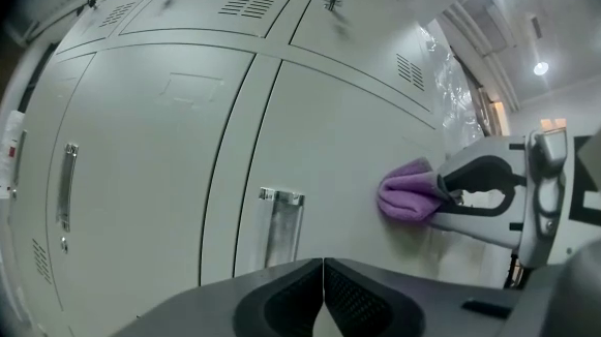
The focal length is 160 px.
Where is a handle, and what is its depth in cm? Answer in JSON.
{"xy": [279, 224], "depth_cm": 13.8}
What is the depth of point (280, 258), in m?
0.134
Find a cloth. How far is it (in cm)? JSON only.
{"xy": [407, 193], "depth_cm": 13.9}
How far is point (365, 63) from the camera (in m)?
0.193
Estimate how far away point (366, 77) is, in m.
0.189
